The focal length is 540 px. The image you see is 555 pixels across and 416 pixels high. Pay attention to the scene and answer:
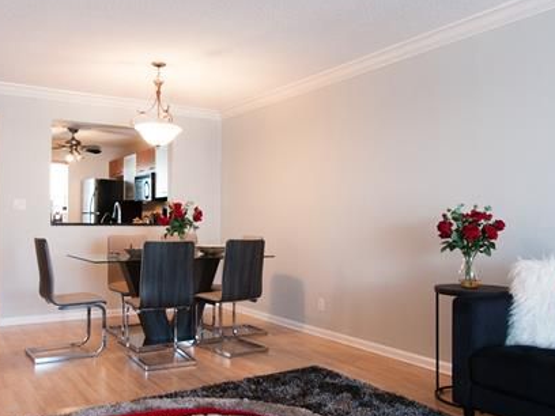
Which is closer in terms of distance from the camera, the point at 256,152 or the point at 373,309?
the point at 373,309

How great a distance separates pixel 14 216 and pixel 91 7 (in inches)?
110

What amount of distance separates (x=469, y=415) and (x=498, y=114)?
6.31 ft

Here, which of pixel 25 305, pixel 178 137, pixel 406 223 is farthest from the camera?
pixel 178 137

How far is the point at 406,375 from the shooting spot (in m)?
3.76

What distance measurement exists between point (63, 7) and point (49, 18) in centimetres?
23

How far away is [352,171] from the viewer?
4.73m

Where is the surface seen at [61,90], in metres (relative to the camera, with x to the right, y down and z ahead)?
(-2.25, -1.22, 5.54)

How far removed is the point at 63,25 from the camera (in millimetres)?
3706

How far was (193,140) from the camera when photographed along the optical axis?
6.48 meters

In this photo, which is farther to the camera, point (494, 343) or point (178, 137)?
point (178, 137)

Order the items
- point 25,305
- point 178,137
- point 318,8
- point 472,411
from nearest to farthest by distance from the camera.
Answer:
1. point 472,411
2. point 318,8
3. point 25,305
4. point 178,137

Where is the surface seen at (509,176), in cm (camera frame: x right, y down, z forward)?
(147, -20, 357)

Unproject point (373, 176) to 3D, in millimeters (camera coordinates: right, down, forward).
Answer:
(778, -261, 4530)

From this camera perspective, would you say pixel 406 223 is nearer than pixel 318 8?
No

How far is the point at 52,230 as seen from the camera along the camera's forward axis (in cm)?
560

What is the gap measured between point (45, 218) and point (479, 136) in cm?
420

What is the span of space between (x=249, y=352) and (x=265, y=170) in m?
2.21

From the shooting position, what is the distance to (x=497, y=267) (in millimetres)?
3588

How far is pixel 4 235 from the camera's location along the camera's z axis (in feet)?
17.4

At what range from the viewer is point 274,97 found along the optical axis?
5.70 m

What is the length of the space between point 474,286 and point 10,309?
437 centimetres

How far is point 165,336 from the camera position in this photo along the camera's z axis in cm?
450
